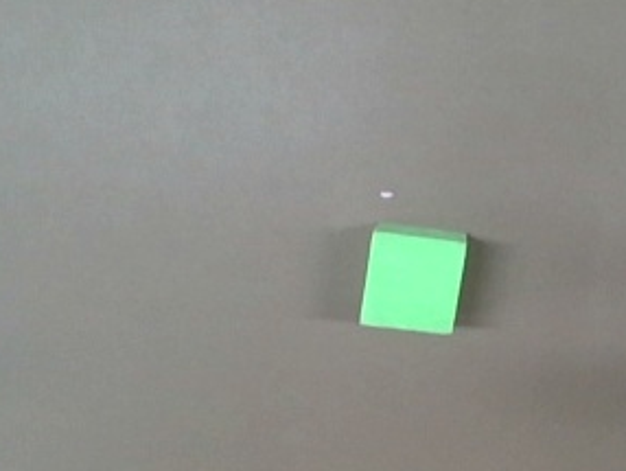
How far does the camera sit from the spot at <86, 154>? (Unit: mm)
616 mm
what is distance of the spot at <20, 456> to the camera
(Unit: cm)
64.8 cm
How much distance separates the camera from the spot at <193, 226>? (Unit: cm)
60.9 cm
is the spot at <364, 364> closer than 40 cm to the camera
no
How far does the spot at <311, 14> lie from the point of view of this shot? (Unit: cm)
58.0 cm
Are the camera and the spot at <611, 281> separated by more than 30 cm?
yes
